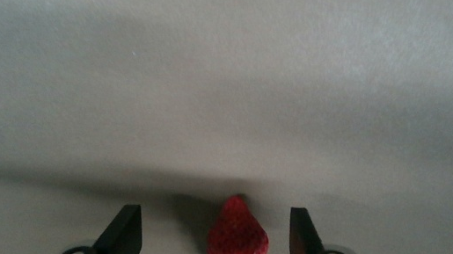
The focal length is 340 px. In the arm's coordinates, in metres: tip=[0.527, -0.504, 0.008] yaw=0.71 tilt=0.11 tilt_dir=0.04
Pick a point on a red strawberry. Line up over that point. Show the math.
Red strawberry: pixel (237, 239)
Going straight down, the gripper lands at: (215, 233)
Gap right in the picture ≈ 0.010 m
Gap up in the picture ≈ 0.001 m
Picture right, in the arm's axes = (cos(yaw), sin(yaw)) = (cos(0.71), sin(0.71)) = (0.758, 0.652)
Picture up, in the arm's axes = (-sin(yaw), cos(yaw)) = (-0.652, 0.758)
Move = gap right * picture right + gap up * picture up = 0.010 * (0.758, 0.652) + 0.001 * (-0.652, 0.758) = (0.007, 0.007) m
Target = tip + move = (0.527, -0.504) + (0.007, 0.007) = (0.534, -0.497) m
Length of the move = sqrt(0.007^2 + 0.007^2) = 0.010 m
Lined up before the move (within 0.02 m)? 0.010 < 0.02, so yes
